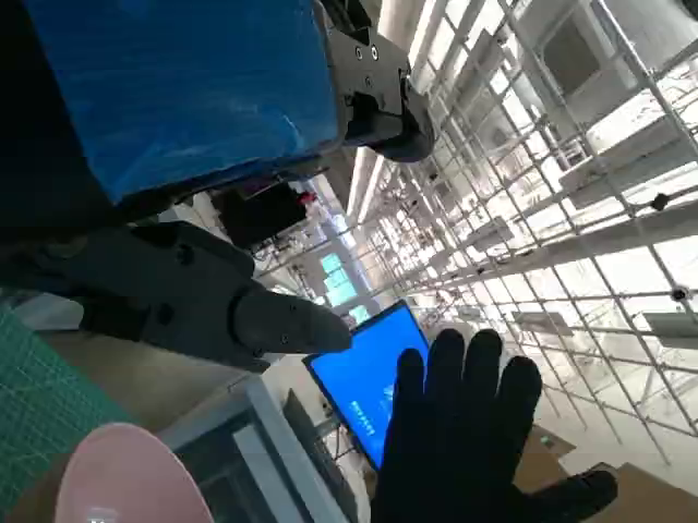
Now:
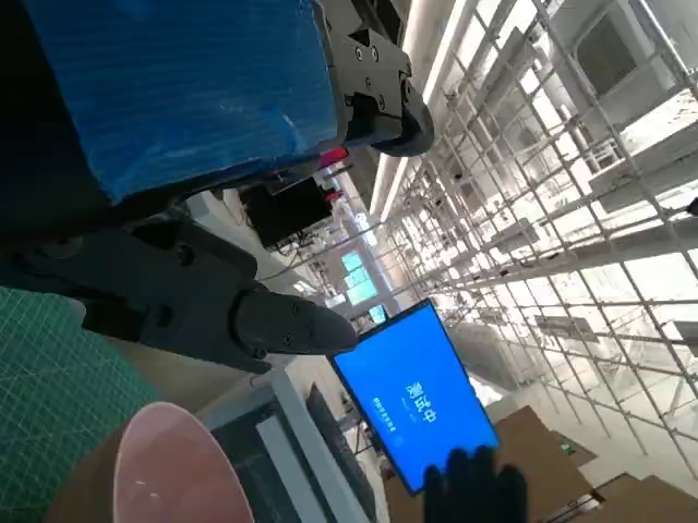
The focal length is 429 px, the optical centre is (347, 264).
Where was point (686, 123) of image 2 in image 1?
[648, 121]
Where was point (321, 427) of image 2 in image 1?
[299, 434]
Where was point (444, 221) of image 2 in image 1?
[421, 221]
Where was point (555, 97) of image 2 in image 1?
[524, 97]
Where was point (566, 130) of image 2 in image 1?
[536, 129]
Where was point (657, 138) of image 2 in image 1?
[622, 136]
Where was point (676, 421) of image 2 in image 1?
[649, 409]
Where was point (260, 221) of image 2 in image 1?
[232, 227]
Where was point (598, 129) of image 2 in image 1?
[566, 128]
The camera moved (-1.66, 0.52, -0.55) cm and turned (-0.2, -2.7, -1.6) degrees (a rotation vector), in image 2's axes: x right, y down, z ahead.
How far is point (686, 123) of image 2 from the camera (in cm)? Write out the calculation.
In image 1: (648, 121)
Lens distortion: small
With the camera's turn undone = (648, 121) rotated by (0.2, 2.7, 1.6) degrees = (684, 123)
Parallax in x = 684 - 686 = -2 px, too small to triangulate
Depth by eye ~ 234.6 cm
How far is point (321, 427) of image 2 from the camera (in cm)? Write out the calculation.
In image 1: (299, 434)
Lens distortion: small
With the camera's turn undone = (299, 434) rotated by (0.2, 2.7, 1.6) degrees = (315, 430)
Parallax in x = 315 - 321 = -6 px, too small to triangulate
Depth by eye ~ 113.0 cm
